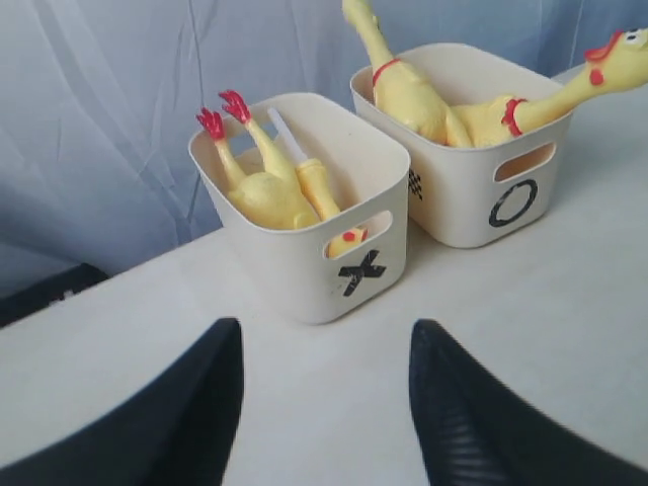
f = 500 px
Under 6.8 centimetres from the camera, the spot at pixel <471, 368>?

No

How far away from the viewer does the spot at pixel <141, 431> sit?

7.1 centimetres

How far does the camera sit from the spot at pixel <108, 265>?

86.8 centimetres

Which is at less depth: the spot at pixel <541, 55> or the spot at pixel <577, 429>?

The spot at pixel <577, 429>

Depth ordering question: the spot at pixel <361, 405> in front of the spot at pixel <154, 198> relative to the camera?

Yes

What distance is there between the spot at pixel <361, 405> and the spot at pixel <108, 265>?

57.9 centimetres

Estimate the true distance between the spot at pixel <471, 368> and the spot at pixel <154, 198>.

78.0 centimetres

